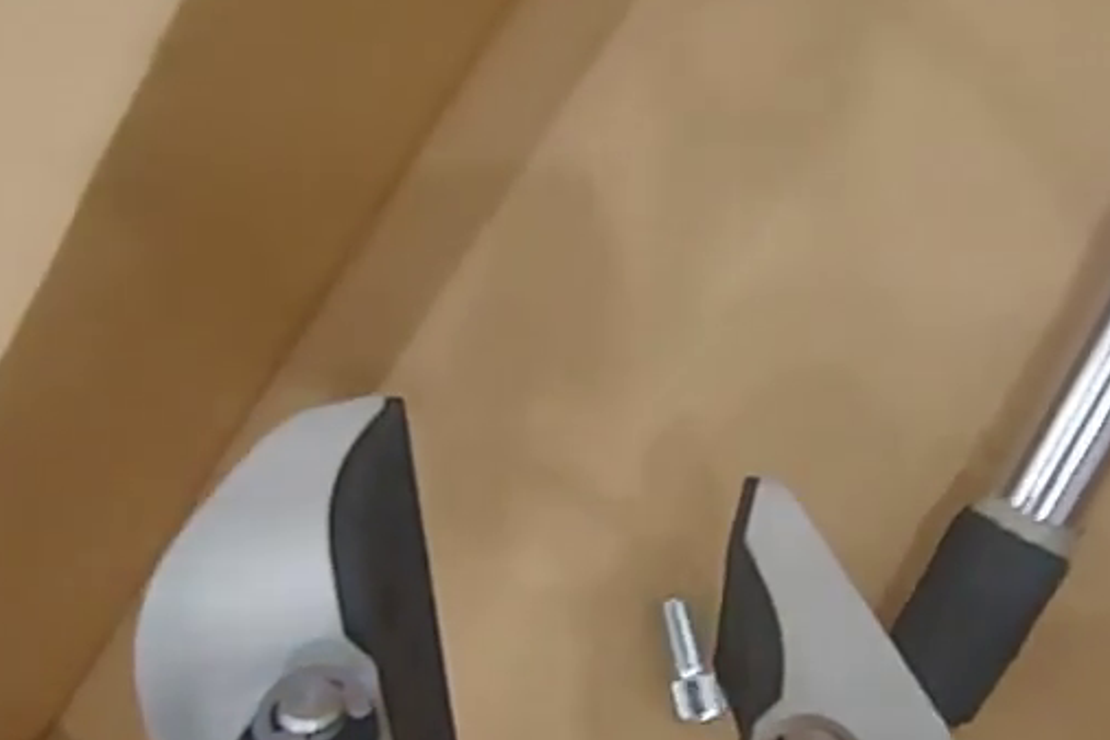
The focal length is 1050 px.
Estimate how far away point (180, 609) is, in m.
0.10
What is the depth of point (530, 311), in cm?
18.8
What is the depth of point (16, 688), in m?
0.20
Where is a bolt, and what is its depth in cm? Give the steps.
Position in the image: (684, 666)
Edge pixels: (673, 598), (704, 724)
Apparent size = √((704 − 673)² + (724 − 598)²) = 130 px
True size ≈ 2.4 cm
Depth = focal length × true size / apparent size = 1050 × 2.4 / 130 = 19.4 cm
